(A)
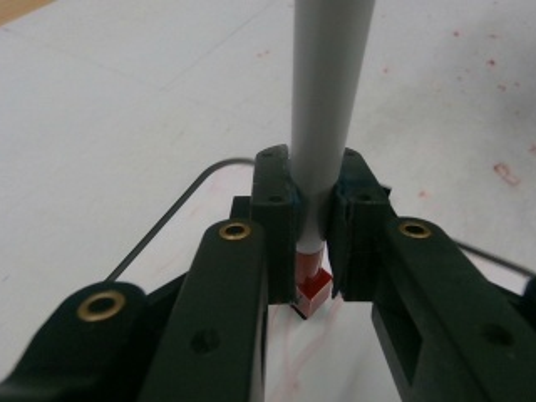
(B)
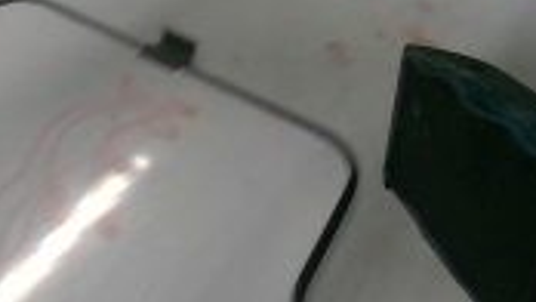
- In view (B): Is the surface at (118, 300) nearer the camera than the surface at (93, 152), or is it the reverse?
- The surface at (118, 300).
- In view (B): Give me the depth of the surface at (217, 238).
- 20.8 cm.
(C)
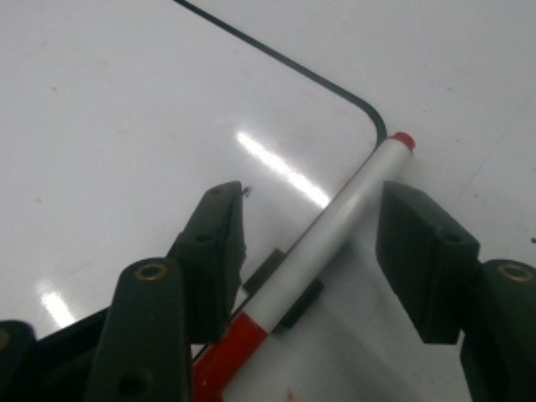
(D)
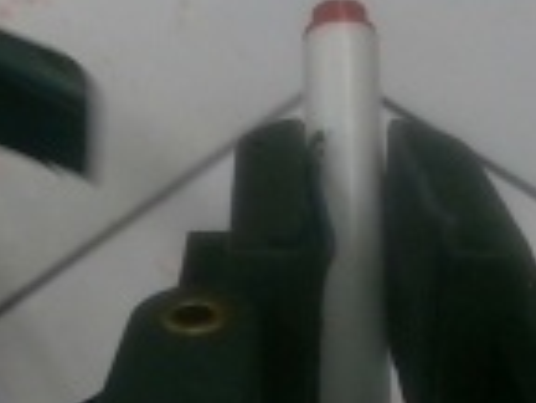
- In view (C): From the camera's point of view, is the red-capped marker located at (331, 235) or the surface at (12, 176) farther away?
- The surface at (12, 176).
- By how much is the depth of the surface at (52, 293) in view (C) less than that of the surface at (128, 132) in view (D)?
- 18.1 cm.
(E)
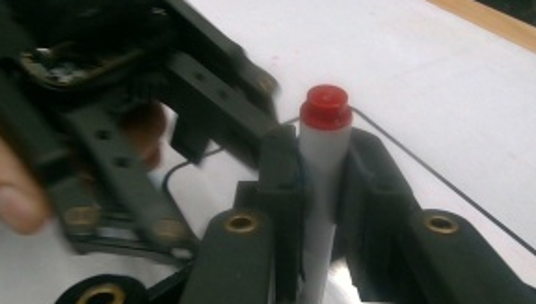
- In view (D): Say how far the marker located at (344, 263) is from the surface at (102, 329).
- 16.0 cm.
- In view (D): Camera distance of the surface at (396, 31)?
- 30.6 cm.
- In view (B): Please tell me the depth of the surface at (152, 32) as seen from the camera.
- 27.7 cm.
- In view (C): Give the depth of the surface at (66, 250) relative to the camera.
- 12.3 cm.
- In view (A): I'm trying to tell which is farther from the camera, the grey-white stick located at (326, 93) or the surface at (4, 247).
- The surface at (4, 247).
